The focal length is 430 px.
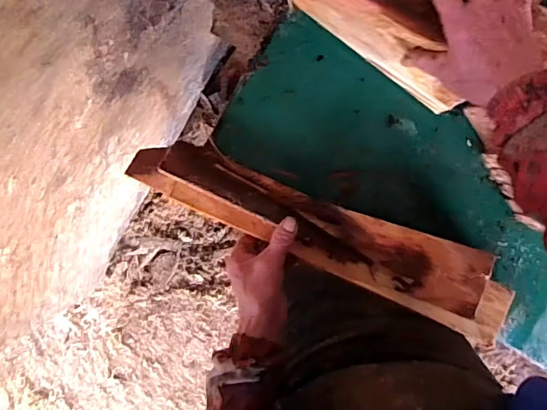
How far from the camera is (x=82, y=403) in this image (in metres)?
1.369

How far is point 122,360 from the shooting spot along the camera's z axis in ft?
4.507

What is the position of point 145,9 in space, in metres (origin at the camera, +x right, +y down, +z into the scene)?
(-0.192, -0.292, 0.650)

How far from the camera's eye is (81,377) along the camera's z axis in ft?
4.472

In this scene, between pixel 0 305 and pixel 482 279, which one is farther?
pixel 0 305

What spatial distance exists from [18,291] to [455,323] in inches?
28.01

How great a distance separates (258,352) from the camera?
1.504ft

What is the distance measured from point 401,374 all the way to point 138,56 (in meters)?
0.621

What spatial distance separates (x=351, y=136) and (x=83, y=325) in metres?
1.154

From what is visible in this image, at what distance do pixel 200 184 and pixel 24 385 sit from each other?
1238mm

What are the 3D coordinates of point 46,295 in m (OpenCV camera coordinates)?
(-0.475, 0.190, 0.910)

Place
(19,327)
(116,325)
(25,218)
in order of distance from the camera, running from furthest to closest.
(116,325) → (19,327) → (25,218)

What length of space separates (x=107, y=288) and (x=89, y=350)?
229 millimetres

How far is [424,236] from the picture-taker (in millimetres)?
494

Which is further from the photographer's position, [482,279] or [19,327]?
[19,327]

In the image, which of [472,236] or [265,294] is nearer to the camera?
[265,294]

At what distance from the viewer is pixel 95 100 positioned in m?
0.669

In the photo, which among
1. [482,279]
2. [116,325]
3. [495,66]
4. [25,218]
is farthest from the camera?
[116,325]

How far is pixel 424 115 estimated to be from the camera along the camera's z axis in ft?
1.748

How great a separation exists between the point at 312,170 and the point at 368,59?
14.7 centimetres

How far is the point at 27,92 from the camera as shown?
1.649ft

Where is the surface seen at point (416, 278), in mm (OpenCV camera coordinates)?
(162, 84, 495)

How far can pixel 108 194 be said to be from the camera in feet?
3.131
